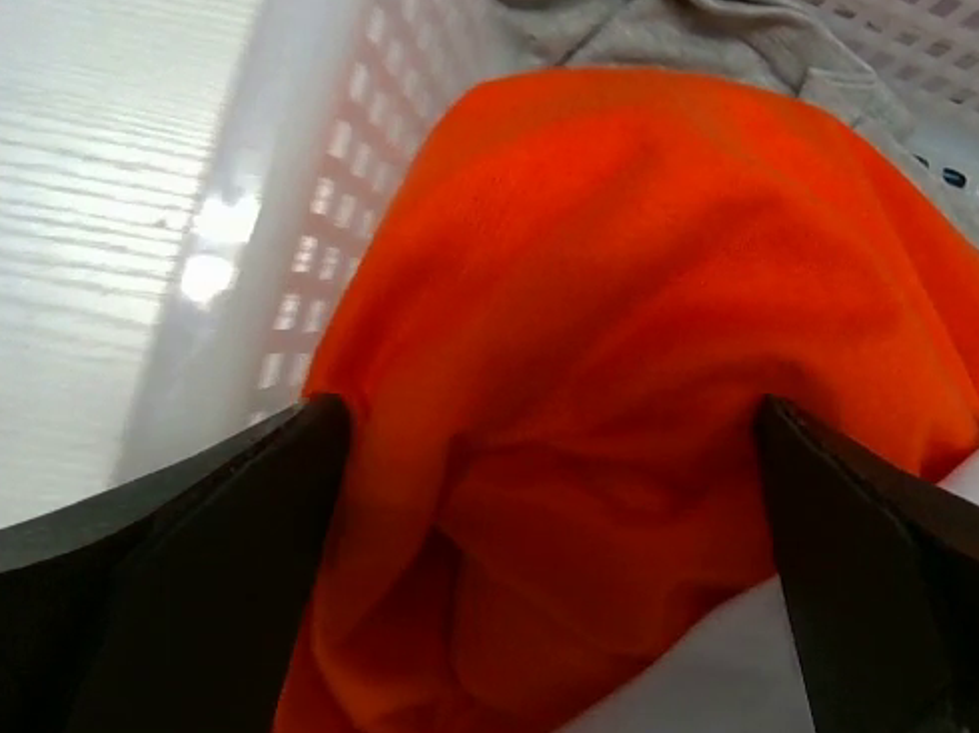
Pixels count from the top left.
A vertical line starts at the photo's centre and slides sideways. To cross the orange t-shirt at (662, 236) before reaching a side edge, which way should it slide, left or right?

Right.

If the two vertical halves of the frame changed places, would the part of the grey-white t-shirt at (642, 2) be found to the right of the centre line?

No.

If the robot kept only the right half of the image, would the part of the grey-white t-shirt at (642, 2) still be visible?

Yes.

